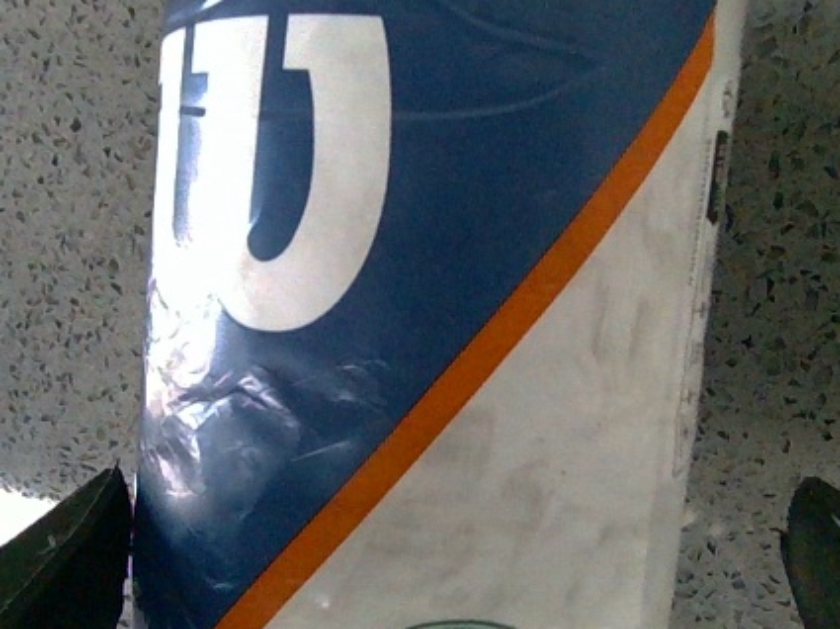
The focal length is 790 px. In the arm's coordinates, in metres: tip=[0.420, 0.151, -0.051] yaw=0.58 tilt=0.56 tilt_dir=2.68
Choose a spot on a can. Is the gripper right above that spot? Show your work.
Can: at (439, 291)
Spot straight below the gripper: (442, 496)
Offset right in the image ≈ 0.005 m
Offset up in the image ≈ 0.026 m
Image right, in the arm's axes = (cos(yaw), sin(yaw)) = (cos(0.58), sin(0.58)) = (0.836, 0.548)
Image up, in the arm's axes = (-sin(yaw), cos(yaw)) = (-0.548, 0.836)
Move = offset right · image right + offset up · image up = 0.005 · (0.836, 0.548) + 0.026 · (-0.548, 0.836) = (-0.010, 0.024) m
New position = tip + move = (0.420, 0.151) + (-0.010, 0.024) = (0.410, 0.175) m
Length of the move = √((-0.010)² + 0.024²) = 0.026 m
Lined up (within 0.02 m)? 0.026 ≥ 0.02, so no
